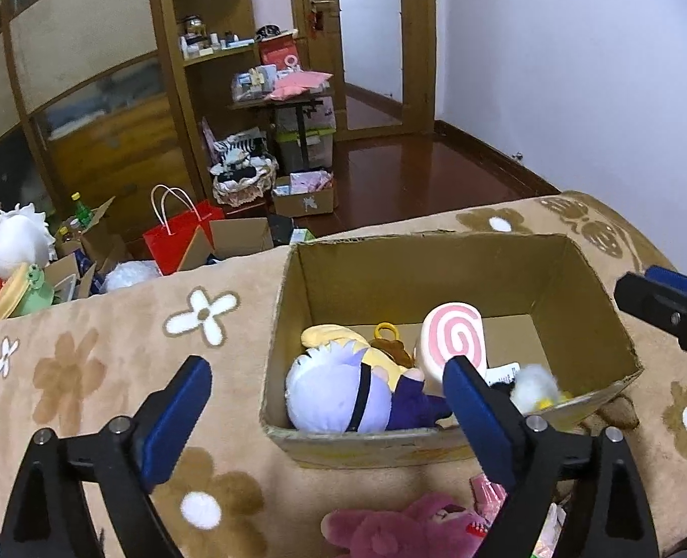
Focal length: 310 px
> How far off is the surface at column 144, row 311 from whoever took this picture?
33.3 centimeters
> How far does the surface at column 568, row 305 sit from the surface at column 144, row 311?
46.5 centimeters
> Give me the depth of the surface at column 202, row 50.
81.7 centimeters
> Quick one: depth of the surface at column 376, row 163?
164.7 centimeters
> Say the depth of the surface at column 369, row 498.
19.3 centimeters
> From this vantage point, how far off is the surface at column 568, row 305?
22.5 centimeters
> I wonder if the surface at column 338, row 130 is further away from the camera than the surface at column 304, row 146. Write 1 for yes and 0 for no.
1
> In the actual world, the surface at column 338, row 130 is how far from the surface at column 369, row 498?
195.2 centimeters
